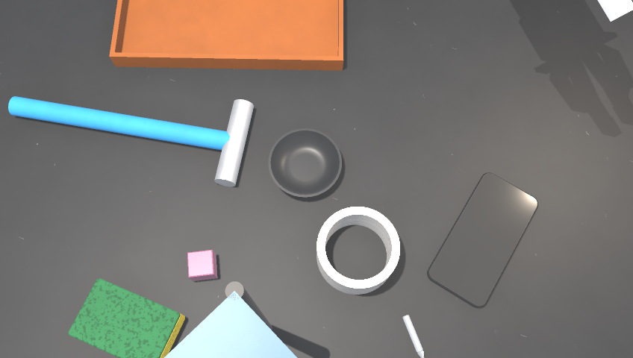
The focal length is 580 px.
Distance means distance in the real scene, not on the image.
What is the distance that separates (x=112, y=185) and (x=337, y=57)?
332mm

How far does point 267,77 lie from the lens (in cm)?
78.7

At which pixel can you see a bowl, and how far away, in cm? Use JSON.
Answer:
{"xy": [304, 162], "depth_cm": 74.3}

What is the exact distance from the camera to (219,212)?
2.378ft

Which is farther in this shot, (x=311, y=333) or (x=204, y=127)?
(x=204, y=127)

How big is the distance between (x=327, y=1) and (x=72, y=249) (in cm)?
47.4

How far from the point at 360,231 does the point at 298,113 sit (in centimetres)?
17.8

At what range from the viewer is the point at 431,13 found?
2.699 feet

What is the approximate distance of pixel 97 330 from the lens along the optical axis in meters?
0.643

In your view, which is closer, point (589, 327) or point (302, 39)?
point (589, 327)

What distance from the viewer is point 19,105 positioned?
0.742m

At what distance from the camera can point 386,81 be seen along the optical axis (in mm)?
787

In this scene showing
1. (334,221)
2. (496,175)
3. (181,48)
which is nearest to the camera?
(334,221)

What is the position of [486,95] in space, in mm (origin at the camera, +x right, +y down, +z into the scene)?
(227, -112, 781)

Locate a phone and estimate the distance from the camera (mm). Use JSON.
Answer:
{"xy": [482, 240], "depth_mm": 707}

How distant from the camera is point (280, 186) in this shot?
713mm

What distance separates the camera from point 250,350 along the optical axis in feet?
1.242

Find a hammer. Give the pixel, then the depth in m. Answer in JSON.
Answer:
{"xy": [152, 129], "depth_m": 0.734}

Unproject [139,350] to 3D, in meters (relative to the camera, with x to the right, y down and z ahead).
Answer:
(-0.193, 0.187, 0.636)

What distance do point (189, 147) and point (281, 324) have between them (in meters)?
0.255
